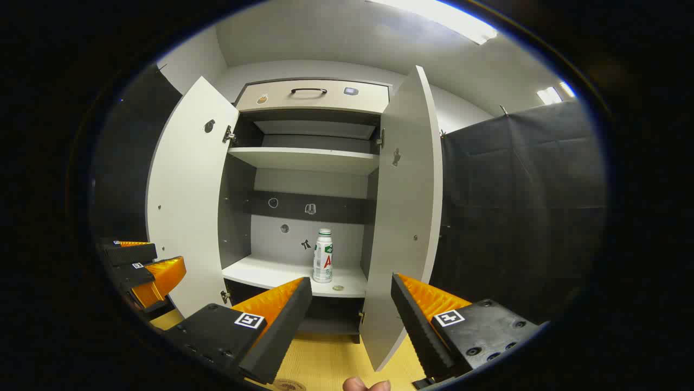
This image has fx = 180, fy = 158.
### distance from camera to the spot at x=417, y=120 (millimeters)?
The spot at x=417, y=120 is at a depth of 244 mm.

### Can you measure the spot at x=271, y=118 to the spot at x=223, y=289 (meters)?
distance from the spot at x=271, y=118 to the spot at x=223, y=289 is roughly 0.654 m

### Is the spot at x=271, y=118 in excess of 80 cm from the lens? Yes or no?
No

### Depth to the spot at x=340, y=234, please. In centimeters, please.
The depth of the spot at x=340, y=234 is 72.8 cm.

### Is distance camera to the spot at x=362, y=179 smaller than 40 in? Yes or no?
Yes

